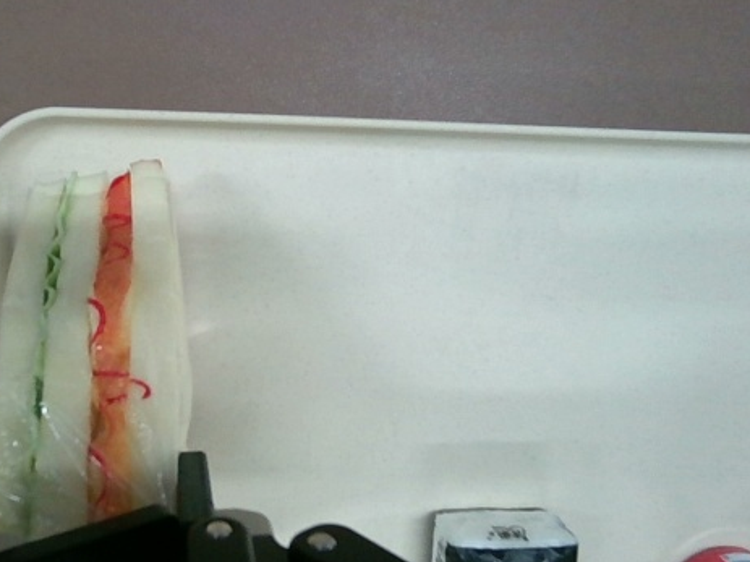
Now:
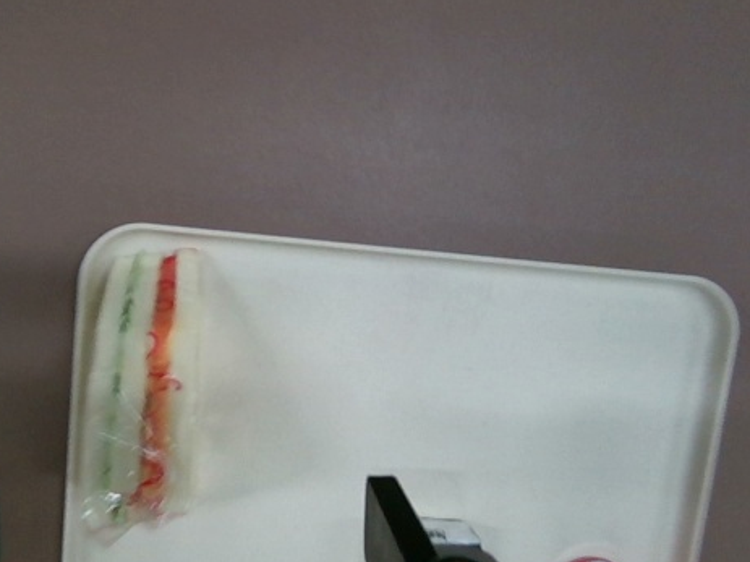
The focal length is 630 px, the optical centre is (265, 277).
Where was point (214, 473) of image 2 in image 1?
hidden
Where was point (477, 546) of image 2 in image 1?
[571, 547]
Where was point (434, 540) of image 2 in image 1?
[513, 546]
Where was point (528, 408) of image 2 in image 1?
[635, 348]
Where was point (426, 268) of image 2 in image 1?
[483, 152]
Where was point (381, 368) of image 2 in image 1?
[423, 303]
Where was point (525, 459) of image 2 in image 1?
[631, 419]
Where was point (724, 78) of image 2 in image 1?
out of view
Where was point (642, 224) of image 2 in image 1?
out of view
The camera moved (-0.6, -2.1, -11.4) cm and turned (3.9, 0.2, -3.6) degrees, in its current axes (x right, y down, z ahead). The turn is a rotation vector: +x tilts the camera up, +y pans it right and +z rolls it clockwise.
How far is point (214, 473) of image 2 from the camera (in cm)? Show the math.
In image 1: hidden, so can't triangulate
Estimated depth ≈ 36.5 cm
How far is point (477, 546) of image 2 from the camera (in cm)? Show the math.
In image 1: (571, 547)
Lens distortion: small
With the camera's turn undone = (571, 547) rotated by (-3.9, -0.2, 3.6) degrees = (559, 618)
Disparity in x = 559 − 477 = 82 px
Pixels from centre = 559 − 265 = 294 px
Depth = (focal length × move right − pixels from centre × move ahead) ÷ disparity = (630 × (-0.6) − 294 × (-11.4)) ÷ 82 = (-378 − (-3351.6)) ÷ 82 = 2973.6 ÷ 82 = 36.3 cm
